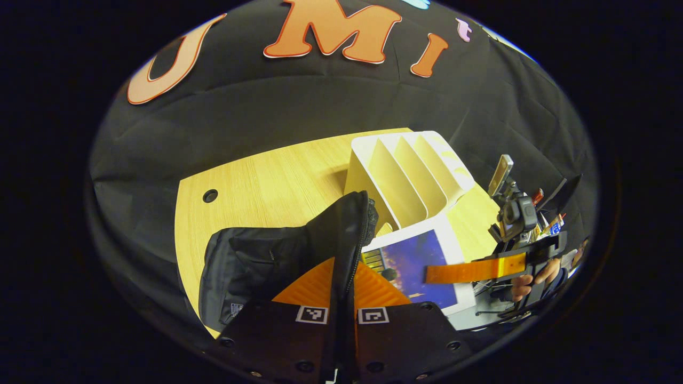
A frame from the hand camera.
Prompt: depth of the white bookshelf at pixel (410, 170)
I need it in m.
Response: 0.431

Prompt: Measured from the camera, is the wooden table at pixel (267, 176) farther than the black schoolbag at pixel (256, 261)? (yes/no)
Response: yes

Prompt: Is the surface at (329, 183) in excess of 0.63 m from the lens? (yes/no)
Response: no

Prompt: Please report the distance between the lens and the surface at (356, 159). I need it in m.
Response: 0.352

